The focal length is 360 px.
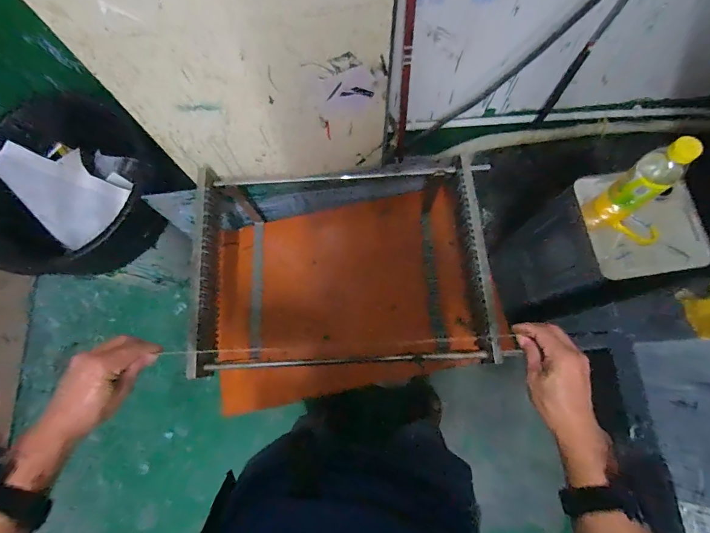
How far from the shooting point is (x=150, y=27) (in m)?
0.467

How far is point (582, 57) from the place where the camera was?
3.599ft

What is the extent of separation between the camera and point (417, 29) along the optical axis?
96.8 cm

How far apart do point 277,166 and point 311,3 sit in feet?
1.260

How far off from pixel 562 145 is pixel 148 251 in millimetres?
1544

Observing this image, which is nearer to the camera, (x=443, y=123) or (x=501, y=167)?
(x=443, y=123)

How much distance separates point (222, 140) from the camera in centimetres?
71.9

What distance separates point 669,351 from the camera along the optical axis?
1.862ft

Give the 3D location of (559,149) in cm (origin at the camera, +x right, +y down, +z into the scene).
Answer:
(80.6, -46.0, 141.2)

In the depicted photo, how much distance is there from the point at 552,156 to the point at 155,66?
1.414 metres

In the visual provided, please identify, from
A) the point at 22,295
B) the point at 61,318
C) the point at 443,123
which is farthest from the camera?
the point at 22,295

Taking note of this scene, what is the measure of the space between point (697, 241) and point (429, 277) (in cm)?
55.9

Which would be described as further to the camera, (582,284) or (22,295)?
(22,295)

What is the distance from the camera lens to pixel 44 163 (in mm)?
1062

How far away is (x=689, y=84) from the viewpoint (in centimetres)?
116.9

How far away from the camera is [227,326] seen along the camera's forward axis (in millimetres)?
956

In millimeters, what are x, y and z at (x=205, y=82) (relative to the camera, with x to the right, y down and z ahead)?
(-235, -289, 564)

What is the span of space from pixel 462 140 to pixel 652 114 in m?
0.658

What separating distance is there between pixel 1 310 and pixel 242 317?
4.933 feet

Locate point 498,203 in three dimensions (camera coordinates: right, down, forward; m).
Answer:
(0.609, -0.268, 1.526)

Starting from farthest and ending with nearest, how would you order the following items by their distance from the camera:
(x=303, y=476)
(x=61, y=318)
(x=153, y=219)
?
(x=61, y=318)
(x=153, y=219)
(x=303, y=476)

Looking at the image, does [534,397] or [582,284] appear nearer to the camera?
[534,397]

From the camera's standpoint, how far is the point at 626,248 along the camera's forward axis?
751 millimetres
